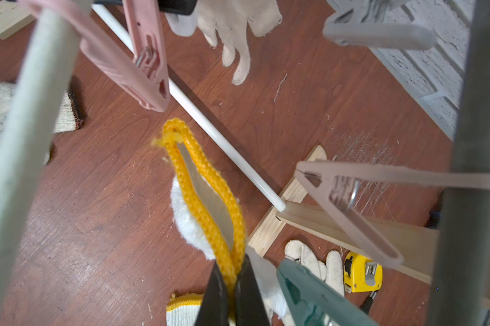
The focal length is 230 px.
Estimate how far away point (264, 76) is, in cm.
36.9
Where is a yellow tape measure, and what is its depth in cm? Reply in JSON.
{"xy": [361, 272], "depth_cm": 34.9}
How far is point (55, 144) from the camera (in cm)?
28.9
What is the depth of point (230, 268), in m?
0.082
